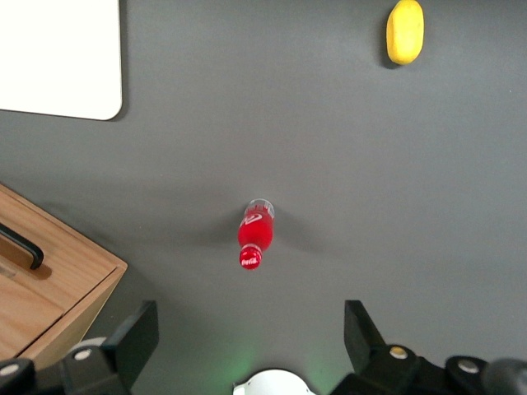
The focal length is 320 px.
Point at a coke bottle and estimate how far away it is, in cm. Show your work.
Position in the image: (255, 232)
Edges: (238, 233), (271, 235)
Span in pixels = √((271 - 238)² + (235 - 233)²) = 33 px
True span ≈ 4.9 cm
Depth = focal length × true span / span in pixels = 320 × 4.9 / 33 = 47.5 cm
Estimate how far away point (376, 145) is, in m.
0.536
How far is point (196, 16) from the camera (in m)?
0.491
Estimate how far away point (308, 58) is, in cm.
50.2
